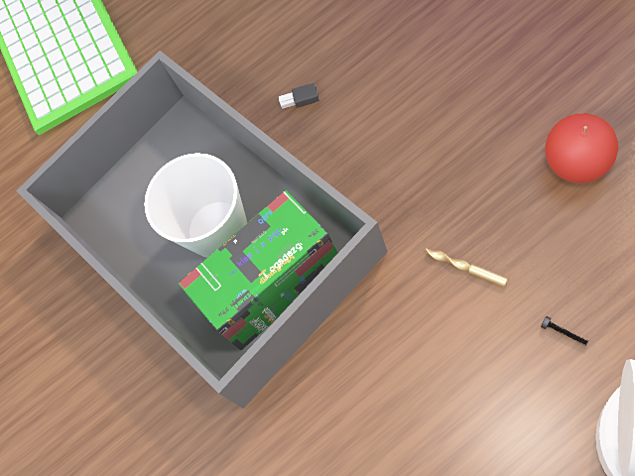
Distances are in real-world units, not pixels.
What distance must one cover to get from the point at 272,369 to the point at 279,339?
46mm

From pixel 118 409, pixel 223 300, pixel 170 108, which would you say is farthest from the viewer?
pixel 170 108

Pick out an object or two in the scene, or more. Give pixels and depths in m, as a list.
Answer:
- cup (194,202): 0.829 m

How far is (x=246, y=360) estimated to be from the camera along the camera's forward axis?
2.296 ft

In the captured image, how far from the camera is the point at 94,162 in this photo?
85.9cm

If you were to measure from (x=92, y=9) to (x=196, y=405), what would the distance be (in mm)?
480

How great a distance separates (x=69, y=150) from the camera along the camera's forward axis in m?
0.820

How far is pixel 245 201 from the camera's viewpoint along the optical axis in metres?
0.837

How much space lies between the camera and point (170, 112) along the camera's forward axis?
2.938 feet

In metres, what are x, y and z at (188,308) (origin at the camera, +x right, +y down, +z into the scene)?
(-0.127, 0.069, 0.807)

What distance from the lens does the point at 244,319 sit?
2.412 ft

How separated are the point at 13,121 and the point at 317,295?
0.445 m

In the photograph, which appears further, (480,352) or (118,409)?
(118,409)

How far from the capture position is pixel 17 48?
95.4 cm

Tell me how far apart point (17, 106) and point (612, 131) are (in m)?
0.643

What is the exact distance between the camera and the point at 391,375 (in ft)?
2.450

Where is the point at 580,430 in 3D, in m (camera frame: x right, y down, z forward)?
(0.223, 0.163, 0.698)

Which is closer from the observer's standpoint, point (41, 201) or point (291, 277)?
point (291, 277)
